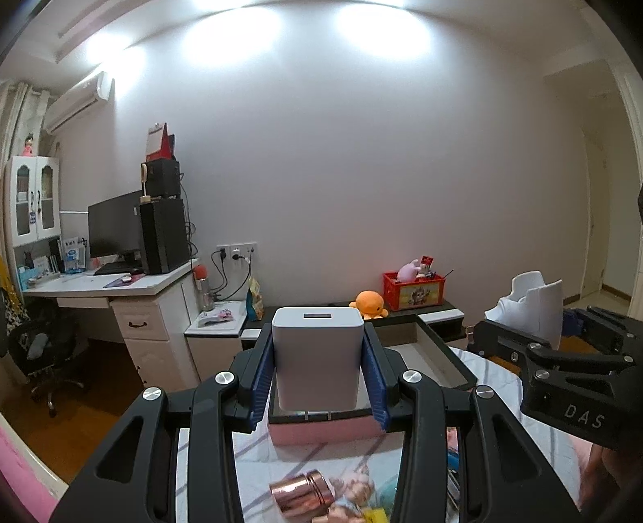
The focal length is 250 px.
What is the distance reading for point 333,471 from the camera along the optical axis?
0.688 ft

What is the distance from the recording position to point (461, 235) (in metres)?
1.477

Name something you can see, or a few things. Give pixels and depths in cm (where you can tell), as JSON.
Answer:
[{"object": "round table", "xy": [256, 449], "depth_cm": 24.1}, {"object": "open black-rimmed tray", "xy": [447, 355], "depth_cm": 34.5}, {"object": "copper-coloured tin", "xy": [301, 495]}, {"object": "white rectangular box", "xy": [317, 357], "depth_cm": 10.2}]

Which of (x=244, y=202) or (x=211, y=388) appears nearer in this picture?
(x=211, y=388)

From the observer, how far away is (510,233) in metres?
1.508

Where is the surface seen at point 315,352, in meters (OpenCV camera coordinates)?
(-0.002, 0.039, 0.102)

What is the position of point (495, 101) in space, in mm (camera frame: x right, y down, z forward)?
(1359, -1242, 1280)

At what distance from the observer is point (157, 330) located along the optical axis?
35.27 inches

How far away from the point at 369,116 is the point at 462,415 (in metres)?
1.532

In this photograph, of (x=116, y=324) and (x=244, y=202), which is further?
(x=116, y=324)

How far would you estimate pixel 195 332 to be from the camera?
1.076 meters

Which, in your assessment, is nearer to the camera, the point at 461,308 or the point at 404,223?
the point at 404,223

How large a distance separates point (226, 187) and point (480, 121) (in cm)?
177.8

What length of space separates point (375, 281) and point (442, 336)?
52.1 centimetres

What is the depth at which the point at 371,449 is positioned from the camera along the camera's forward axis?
9.40 inches

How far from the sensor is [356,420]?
0.248 m

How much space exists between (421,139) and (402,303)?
3.265 feet

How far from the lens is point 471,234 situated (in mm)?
1482
